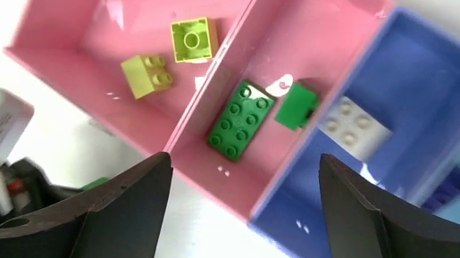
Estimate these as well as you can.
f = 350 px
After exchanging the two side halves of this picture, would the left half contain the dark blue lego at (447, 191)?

yes

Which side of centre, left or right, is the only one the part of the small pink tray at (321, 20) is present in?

right

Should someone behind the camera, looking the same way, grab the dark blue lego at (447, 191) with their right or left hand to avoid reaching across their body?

right

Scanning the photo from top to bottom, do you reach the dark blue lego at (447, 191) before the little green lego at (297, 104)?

no

